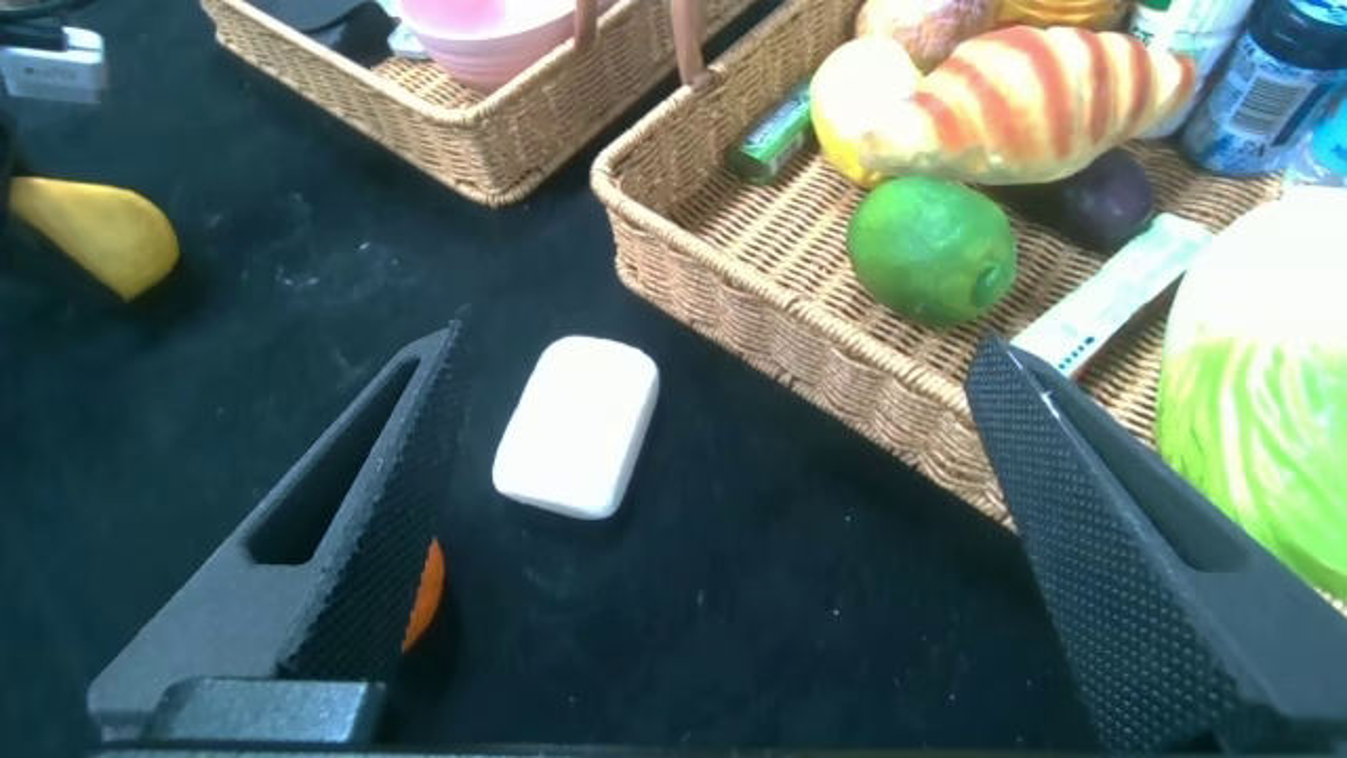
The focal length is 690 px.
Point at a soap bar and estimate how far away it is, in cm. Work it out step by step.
Position in the image: (569, 451)
Endpoints: (549, 509), (605, 339)
Apparent size = √((605 − 549)² + (509 − 339)²) = 179 px
True size ≈ 8.7 cm
Distance from the camera = focal length × true size / apparent size = 690 × 8.7 / 179 = 33.5 cm
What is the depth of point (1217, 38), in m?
0.325
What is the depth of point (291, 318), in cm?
40.2
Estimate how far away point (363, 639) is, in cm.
8.6
